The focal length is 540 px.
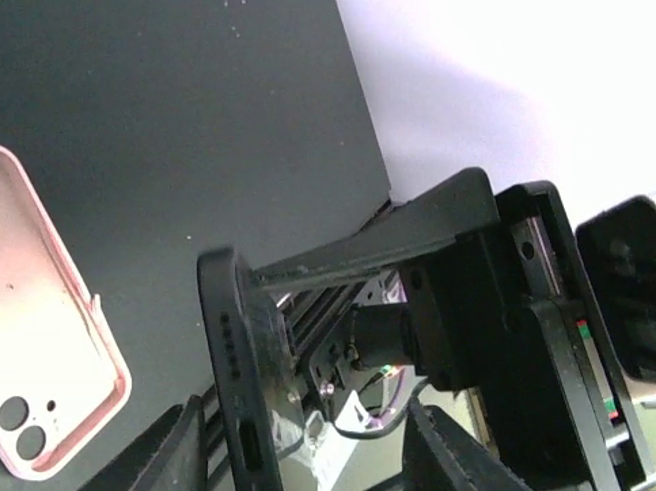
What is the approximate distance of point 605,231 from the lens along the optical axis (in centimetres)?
13.0

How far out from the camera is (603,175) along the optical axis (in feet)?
2.257

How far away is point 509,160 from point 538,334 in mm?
605

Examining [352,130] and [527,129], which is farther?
[527,129]

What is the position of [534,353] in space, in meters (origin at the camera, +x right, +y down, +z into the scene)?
(0.063, 0.033, 0.165)

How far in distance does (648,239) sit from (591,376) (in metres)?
0.063

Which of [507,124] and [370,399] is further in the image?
[507,124]

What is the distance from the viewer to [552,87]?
2.204ft

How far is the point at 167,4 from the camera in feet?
1.255

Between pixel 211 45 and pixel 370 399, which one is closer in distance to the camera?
pixel 211 45

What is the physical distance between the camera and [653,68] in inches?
24.55

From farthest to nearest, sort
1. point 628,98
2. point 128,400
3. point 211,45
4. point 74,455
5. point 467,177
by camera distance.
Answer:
1. point 628,98
2. point 211,45
3. point 128,400
4. point 74,455
5. point 467,177

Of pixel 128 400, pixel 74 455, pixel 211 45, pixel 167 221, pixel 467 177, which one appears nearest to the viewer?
pixel 467 177

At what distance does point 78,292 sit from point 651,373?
0.256 meters

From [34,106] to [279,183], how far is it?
235mm

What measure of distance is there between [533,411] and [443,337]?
1.62 inches

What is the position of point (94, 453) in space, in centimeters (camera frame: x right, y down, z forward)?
(-12.5, 11.1, 27.6)

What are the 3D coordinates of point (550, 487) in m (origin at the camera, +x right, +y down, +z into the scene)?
(0.063, 0.069, 0.153)

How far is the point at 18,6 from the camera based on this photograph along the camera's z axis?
0.275m

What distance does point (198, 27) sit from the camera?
41.1cm

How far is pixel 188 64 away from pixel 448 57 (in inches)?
16.59

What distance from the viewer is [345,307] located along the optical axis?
21.29 inches

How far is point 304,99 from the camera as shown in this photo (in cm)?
55.2
